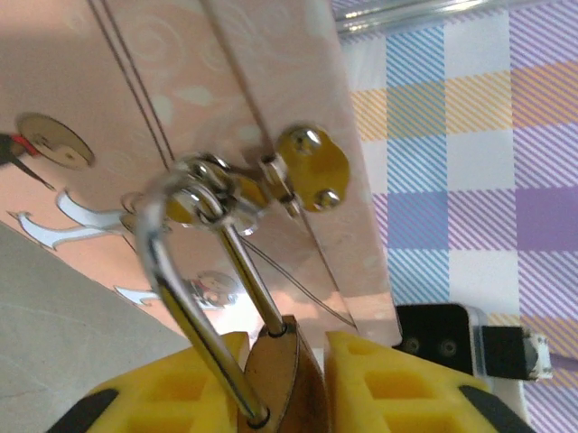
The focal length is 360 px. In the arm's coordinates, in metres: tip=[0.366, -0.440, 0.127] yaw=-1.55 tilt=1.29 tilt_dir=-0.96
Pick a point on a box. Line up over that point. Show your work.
Box: pixel (227, 73)
Spot straight below the gripper: (21, 328)
Error right in the picture: about -0.043 m, after correcting for the viewing angle (in raw pixels, the point is right of the landing spot)
Error up in the picture: about 0.055 m
Picture right, in the arm's axes = (cos(yaw), sin(yaw)) = (cos(-1.55), sin(-1.55)) = (0.021, -1.000)
Picture up, in the arm's axes = (-sin(yaw), cos(yaw)) = (1.000, 0.021)
Move = error right * picture right + error up * picture up = -0.043 * (0.021, -1.000) + 0.055 * (1.000, 0.021) = (0.054, 0.044) m
Goal = tip + move = (0.366, -0.440) + (0.054, 0.044) = (0.420, -0.396) m
Distance to move = sqrt(0.054^2 + 0.044^2) = 0.070 m
Lined up already (within 0.02 m)? 0.070 >= 0.02, so no
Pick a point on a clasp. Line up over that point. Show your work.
Clasp: pixel (307, 166)
Spot straight below the gripper: (21, 328)
Error right in the picture: about -0.025 m, after correcting for the viewing angle (in raw pixels, the point is right of the landing spot)
Error up in the picture: about 0.043 m
Picture right, in the arm's axes = (cos(yaw), sin(yaw)) = (cos(-1.55), sin(-1.55)) = (0.021, -1.000)
Picture up, in the arm's axes = (-sin(yaw), cos(yaw)) = (1.000, 0.021)
Move = error right * picture right + error up * picture up = -0.025 * (0.021, -1.000) + 0.043 * (1.000, 0.021) = (0.042, 0.026) m
Goal = tip + move = (0.366, -0.440) + (0.042, 0.026) = (0.408, -0.414) m
Distance to move = sqrt(0.042^2 + 0.026^2) = 0.049 m
Lined up already (within 0.02 m)? 0.049 >= 0.02, so no
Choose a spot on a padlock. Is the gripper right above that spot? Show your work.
Padlock: pixel (284, 365)
Spot straight below the gripper: (21, 328)
Error right in the picture: about -0.017 m, after correcting for the viewing angle (in raw pixels, the point is right of the landing spot)
Error up in the picture: about 0.002 m
Picture right, in the arm's axes = (cos(yaw), sin(yaw)) = (cos(-1.55), sin(-1.55)) = (0.021, -1.000)
Picture up, in the arm's axes = (-sin(yaw), cos(yaw)) = (1.000, 0.021)
Move = error right * picture right + error up * picture up = -0.017 * (0.021, -1.000) + 0.002 * (1.000, 0.021) = (0.002, 0.017) m
Goal = tip + move = (0.366, -0.440) + (0.002, 0.017) = (0.368, -0.423) m
Distance to move = sqrt(0.002^2 + 0.017^2) = 0.017 m
Lined up (within 0.02 m)? 0.017 < 0.02, so yes
